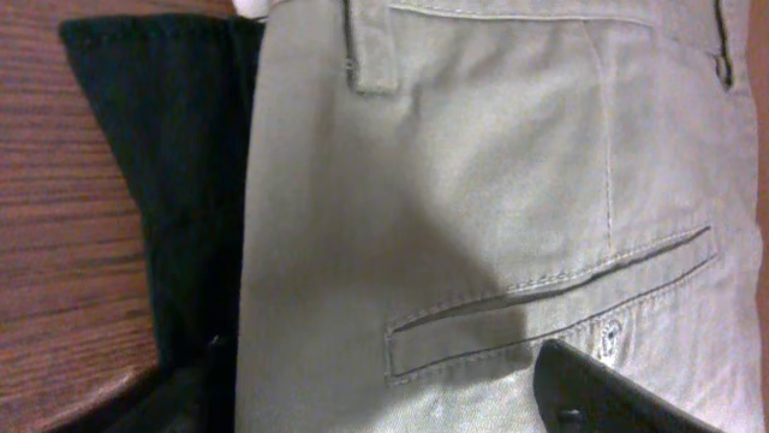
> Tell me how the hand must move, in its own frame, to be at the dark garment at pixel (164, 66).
left 46 mm; up 66 mm; forward 16 mm
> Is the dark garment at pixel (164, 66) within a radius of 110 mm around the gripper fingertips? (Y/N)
Y
